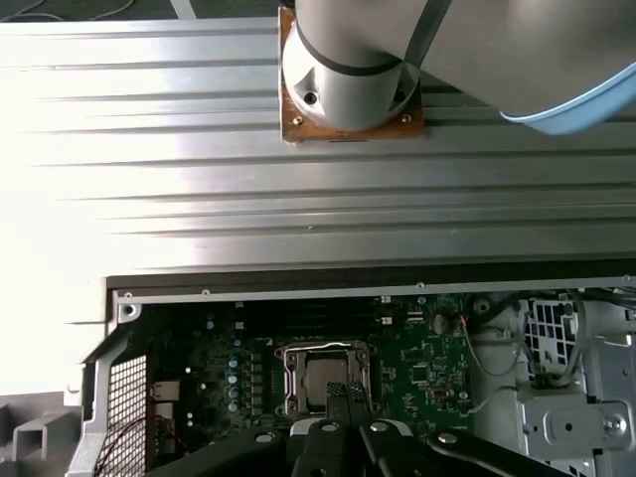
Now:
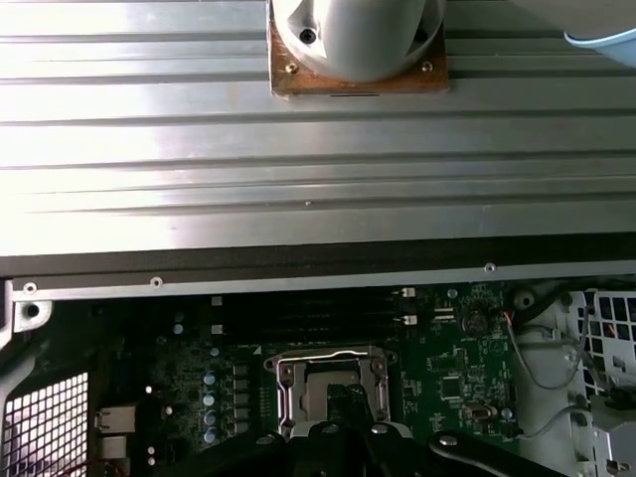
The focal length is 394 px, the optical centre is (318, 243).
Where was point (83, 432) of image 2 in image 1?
[144, 398]
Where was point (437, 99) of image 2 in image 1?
[415, 143]
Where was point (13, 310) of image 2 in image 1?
[117, 309]
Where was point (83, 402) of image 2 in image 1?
[143, 377]
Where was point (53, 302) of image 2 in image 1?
[141, 305]
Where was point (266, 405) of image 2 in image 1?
[276, 384]
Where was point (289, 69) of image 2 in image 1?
[296, 121]
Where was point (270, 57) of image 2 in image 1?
[281, 111]
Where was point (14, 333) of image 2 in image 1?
[118, 323]
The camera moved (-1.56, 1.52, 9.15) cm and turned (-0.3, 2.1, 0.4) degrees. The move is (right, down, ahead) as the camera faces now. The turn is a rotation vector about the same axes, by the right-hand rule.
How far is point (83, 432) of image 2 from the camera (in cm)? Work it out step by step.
In image 1: (144, 398)
Lens distortion: small
Without the rotation = (144, 398) rotated by (0.3, -2.1, -0.4) degrees = (128, 400)
Shift in x = 128 - 83 = 45 px
Pixels from centre = 128 - 318 = -190 px
Depth = (focal length * move right - pixels from centre * move ahead) / shift = (394 * (-1.56) - (-190) * 9.15) / 45 = (-614.64 - (-1738.5)) / 45 = 1123.86 / 45 = 25.0 cm
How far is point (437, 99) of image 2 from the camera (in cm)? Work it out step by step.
In image 1: (415, 143)
Lens distortion: small
Without the rotation = (415, 143) rotated by (0.3, -2.1, -0.4) degrees = (399, 141)
Shift in y = 141 - 99 = 42 px
Pixels from centre = 141 - 243 = -102 px
Depth = (focal length * move down - pixels from centre * move ahead) / shift = (394 * 1.52 - (-102) * 9.15) / 42 = (598.88 - (-933.3)) / 42 = 1532.18 / 42 = 36.5 cm
